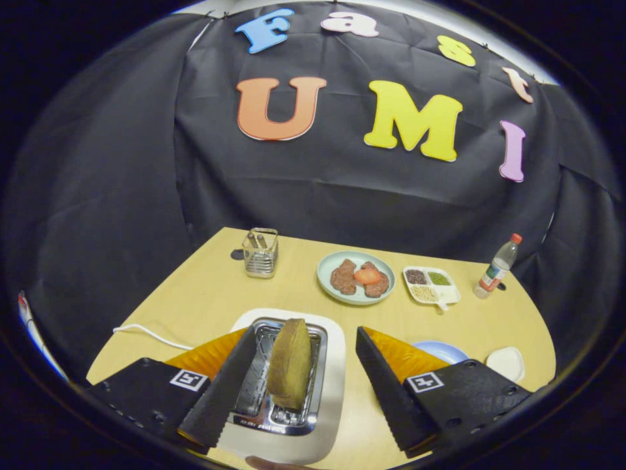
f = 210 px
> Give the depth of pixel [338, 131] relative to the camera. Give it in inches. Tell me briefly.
About 25 inches from the camera.
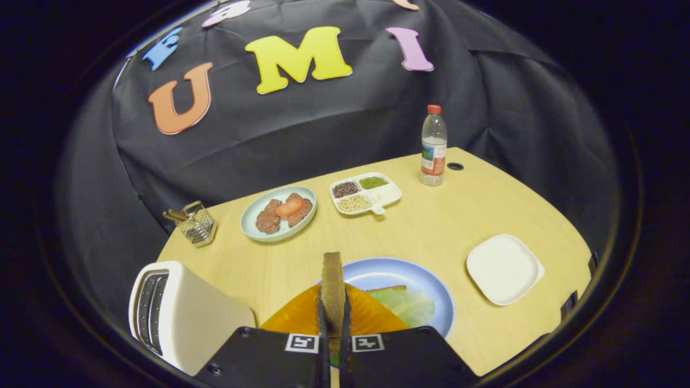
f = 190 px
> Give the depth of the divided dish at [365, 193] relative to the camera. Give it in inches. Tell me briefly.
About 18 inches from the camera.
